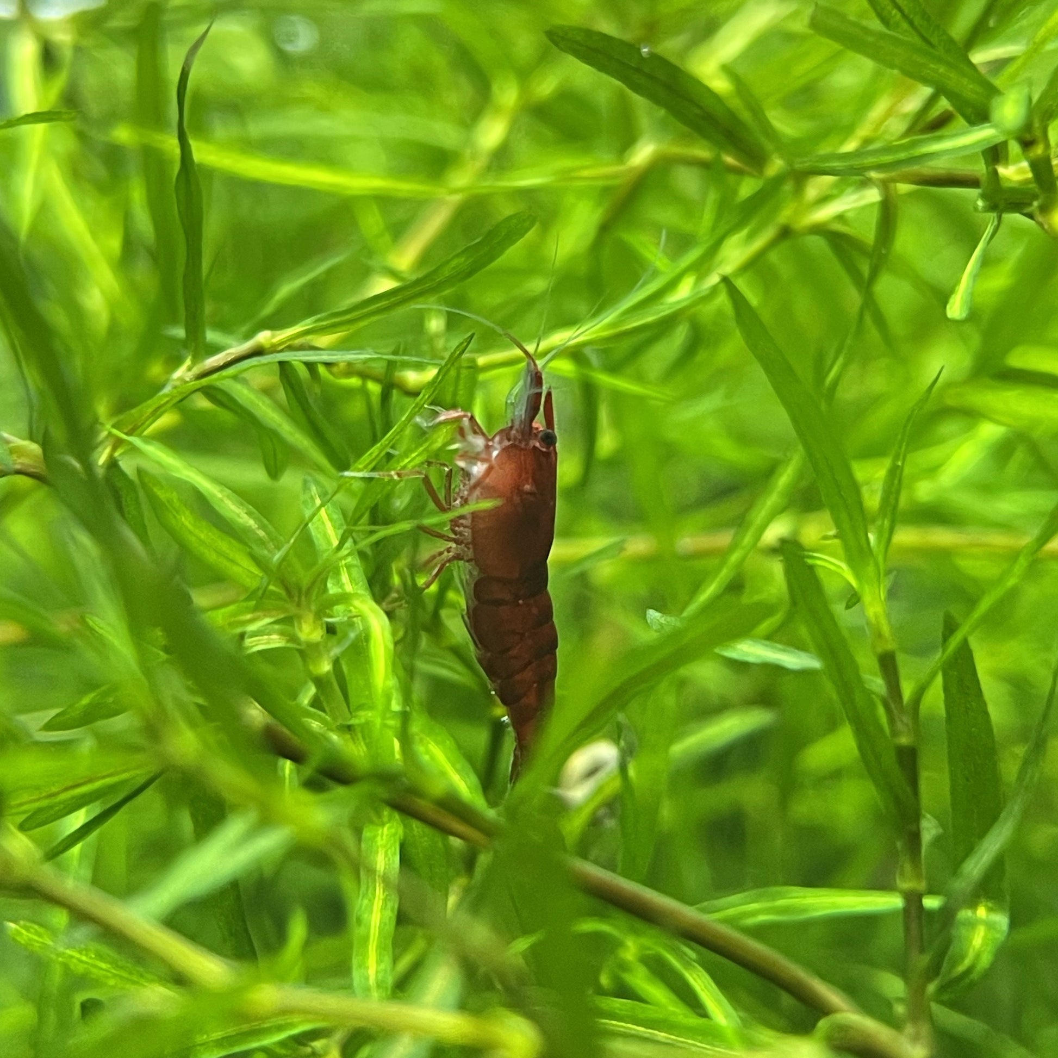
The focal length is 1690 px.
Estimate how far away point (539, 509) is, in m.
0.101
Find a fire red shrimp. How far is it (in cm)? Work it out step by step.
Pixel: (510, 553)
Endpoints: (516, 344), (516, 776)
Size in the image = 776 − 344 = 432 px
Actual size ≈ 2.6 cm
Distance from the camera = focal length × actual size / size in the image = 1690 × 2.6 / 432 = 10.2 cm
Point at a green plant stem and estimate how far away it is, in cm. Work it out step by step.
Pixel: (610, 890)
Endpoints: (263, 729), (856, 1008)
Size in the image = √((856 − 263)² + (1008 − 729)²) = 655 px
Actual size ≈ 2.8 cm
Distance from the camera = focal length × actual size / size in the image = 1690 × 2.8 / 655 = 7.2 cm
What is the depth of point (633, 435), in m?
0.106
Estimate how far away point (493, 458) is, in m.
0.104
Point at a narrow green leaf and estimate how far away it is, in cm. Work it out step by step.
Pixel: (192, 216)
Endpoints: (195, 362), (204, 29)
Size in the image = √((204 − 195)² + (362 − 29)²) = 333 px
Actual size ≈ 1.6 cm
Distance from the camera = focal length × actual size / size in the image = 1690 × 1.6 / 333 = 8.1 cm
